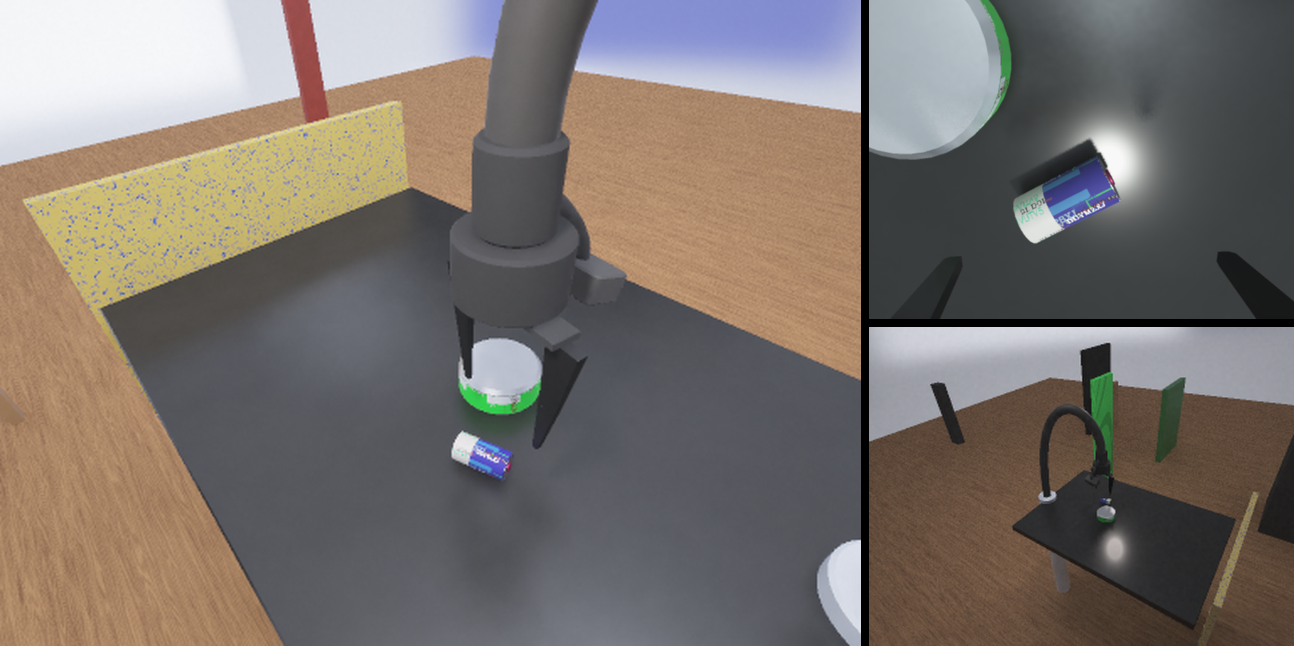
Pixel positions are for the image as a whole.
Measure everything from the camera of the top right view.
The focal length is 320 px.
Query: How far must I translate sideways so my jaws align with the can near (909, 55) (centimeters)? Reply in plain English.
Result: To be in line with the can near (909, 55), the fingertips should slide 6.9 cm left.
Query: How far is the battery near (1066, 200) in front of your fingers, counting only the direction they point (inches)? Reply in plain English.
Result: Measured along the approach axis, the fingertips are short of the battery near (1066, 200) by 2.0 in.
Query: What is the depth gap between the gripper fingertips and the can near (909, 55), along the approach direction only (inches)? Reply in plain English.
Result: Moving straight along its axis, the tool tip reaches the level of the can near (909, 55) after 1.6 in.
